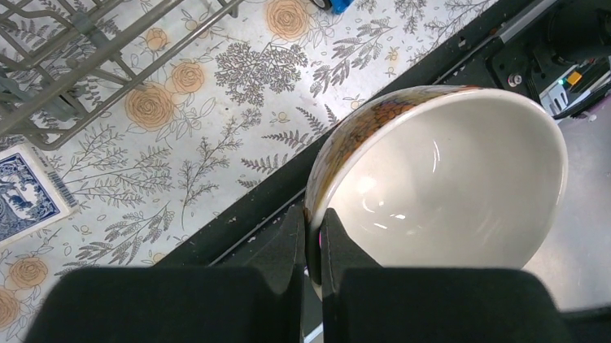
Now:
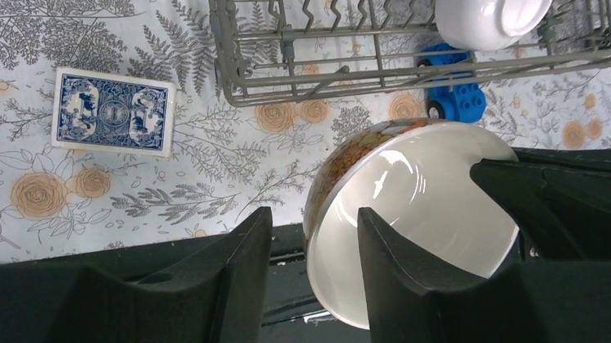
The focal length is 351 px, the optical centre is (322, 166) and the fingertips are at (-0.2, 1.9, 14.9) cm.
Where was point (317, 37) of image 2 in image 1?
out of view
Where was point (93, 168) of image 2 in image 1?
[19, 260]
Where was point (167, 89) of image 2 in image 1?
[19, 154]
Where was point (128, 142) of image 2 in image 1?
[23, 223]
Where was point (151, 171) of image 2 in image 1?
[73, 231]
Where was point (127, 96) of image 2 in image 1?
out of view
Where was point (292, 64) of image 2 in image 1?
[126, 47]
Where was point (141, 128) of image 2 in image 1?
[24, 205]
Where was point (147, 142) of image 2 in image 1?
[41, 213]
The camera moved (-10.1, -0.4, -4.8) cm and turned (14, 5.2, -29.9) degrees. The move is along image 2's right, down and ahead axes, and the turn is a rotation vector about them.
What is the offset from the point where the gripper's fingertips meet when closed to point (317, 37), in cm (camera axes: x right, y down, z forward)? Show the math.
In image 1: out of view, so can't triangulate
Depth by eye ≈ 34.5 cm
Right of the camera = (x − centre x) × depth ÷ focal length = (317 − 322) × 34.5 ÷ 351 = -0.5 cm
Down from the camera = (y − centre y) × depth ÷ focal length = (37 − 166) × 34.5 ÷ 351 = -12.7 cm
From the fingertips = (right, down, depth) − fingertips = (-0.5, -12.7, 34.5) − (-0.2, 1.9, 14.9) = (-0.3, -14.6, 19.6) cm
Would closing now pinch that exact spot? no
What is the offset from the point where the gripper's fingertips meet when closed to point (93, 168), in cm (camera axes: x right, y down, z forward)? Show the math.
In image 1: (19, 260)
Lens distortion: small
With the camera's turn undone = (19, 260) rotated by (-14, -5.2, 29.9) degrees = (-86, 165)
Parallax in x = -86 − 93 = -179 px
Pixels from centre = -86 − 322 = -408 px
Depth = (focal length × move right − pixels from centre × move ahead) ÷ parallax = (351 × (-10.1) − (-408) × (-4.8)) ÷ (-179) = (-3545.1 − 1958.4) ÷ (-179) = -5503.5 ÷ (-179) = 30.7 cm
Right of the camera ≈ -20.2 cm
Down from the camera ≈ 0.2 cm
From the fingertips = (right, down, depth) − fingertips = (-20.2, 0.2, 30.7) − (-0.2, 1.9, 14.9) = (-20.0, -1.7, 15.8) cm
Would closing now pinch that exact spot? no
